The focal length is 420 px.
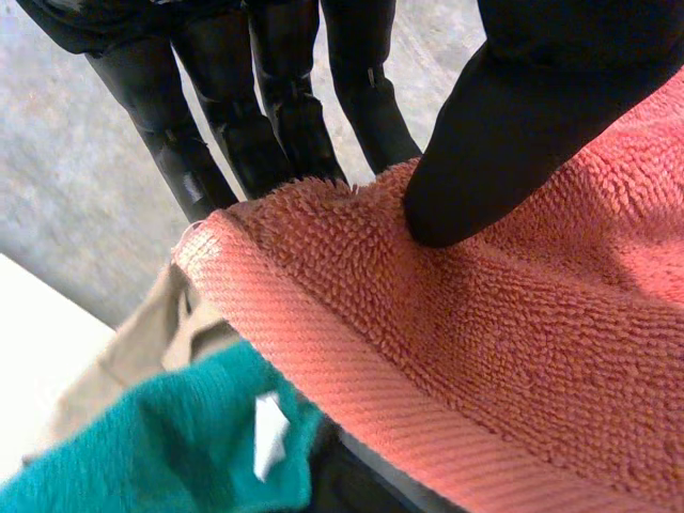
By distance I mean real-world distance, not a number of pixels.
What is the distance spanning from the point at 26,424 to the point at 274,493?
0.282m

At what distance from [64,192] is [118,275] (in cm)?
12.2

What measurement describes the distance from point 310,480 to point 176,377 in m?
0.107

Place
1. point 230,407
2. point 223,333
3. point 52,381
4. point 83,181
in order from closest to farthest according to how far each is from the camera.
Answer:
point 230,407, point 223,333, point 52,381, point 83,181

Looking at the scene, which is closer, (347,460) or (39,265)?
(347,460)

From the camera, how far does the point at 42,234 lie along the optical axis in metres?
0.530

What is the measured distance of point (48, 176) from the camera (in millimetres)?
510

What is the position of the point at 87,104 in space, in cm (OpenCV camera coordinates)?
(-30.4, -18.5, 49.4)

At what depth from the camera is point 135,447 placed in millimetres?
192

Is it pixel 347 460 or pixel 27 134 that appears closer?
pixel 347 460

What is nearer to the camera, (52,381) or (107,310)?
(52,381)

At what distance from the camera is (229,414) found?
26.5 centimetres

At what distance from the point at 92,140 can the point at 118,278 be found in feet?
0.597

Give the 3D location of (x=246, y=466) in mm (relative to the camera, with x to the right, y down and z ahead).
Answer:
(-62, 133, 268)

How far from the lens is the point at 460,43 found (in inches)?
22.23

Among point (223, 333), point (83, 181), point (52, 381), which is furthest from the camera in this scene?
point (83, 181)

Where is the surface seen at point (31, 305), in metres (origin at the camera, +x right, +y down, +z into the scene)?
(-0.372, 0.054, 0.496)

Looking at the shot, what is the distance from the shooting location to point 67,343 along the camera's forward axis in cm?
49.5

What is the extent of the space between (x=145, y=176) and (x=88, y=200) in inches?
3.06

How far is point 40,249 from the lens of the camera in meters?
0.535

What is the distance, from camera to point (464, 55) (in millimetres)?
570

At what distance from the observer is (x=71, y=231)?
53.6 cm

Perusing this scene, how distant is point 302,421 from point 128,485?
0.476ft
